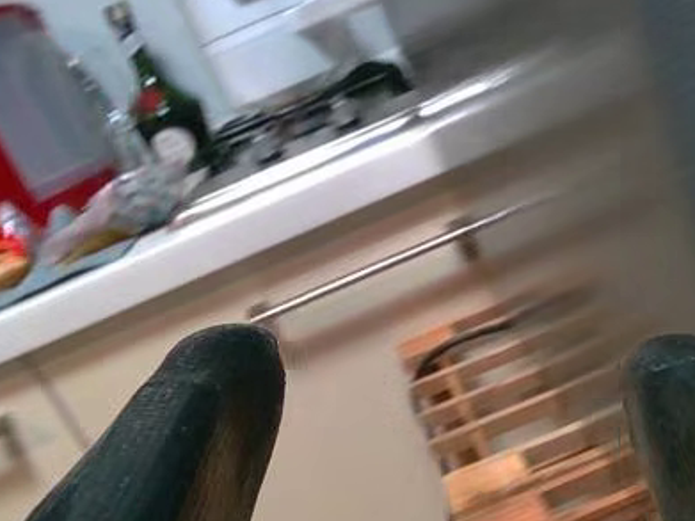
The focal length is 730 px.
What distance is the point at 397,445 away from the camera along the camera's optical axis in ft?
2.173

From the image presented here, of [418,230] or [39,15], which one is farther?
[39,15]

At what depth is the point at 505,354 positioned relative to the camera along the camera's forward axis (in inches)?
21.46

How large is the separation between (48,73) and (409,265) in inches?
23.32

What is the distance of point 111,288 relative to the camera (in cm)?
60.0

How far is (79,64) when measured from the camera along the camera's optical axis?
100.5cm

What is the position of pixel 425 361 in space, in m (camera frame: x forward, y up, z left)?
(0.589, -0.084, -0.065)

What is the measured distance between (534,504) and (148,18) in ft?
2.974

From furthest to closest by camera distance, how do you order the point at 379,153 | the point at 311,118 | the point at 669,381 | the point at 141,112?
the point at 141,112 → the point at 311,118 → the point at 379,153 → the point at 669,381

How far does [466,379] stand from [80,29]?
79.6 centimetres

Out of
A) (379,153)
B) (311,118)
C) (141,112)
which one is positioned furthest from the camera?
(141,112)

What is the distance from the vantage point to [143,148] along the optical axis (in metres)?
1.011

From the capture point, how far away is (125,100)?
3.519 ft

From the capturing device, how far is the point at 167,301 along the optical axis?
61.4cm

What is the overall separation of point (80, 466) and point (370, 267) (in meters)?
0.534

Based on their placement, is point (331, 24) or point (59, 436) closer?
point (59, 436)

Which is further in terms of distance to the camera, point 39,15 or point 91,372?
point 39,15

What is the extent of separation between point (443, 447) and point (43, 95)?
2.366 ft

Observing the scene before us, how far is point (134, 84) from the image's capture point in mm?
1057

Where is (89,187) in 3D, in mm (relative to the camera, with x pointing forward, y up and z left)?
(952, 92, 330)

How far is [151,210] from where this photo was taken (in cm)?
67.4

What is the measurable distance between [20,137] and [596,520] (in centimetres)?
82.1

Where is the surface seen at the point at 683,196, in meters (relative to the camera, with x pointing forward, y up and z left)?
(0.139, 0.013, -0.067)
